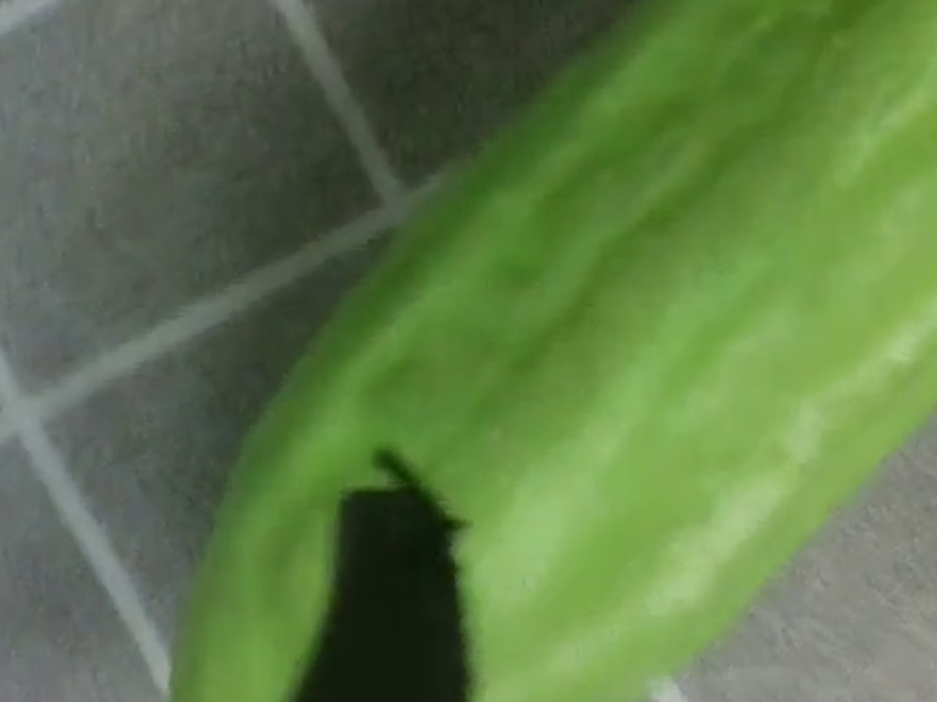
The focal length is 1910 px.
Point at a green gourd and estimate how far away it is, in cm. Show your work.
Pixel: (735, 275)
Edges: (456, 175), (819, 530)
Apparent span = sqrt((819 - 456)**2 + (530 - 175)**2) = 508 px
Physical span ~ 4.4 cm
Distance = focal length * physical span / apparent span = 1910 * 4.4 / 508 = 16.5 cm
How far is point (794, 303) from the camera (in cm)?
15.9
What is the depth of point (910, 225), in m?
0.16
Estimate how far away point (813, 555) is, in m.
0.20
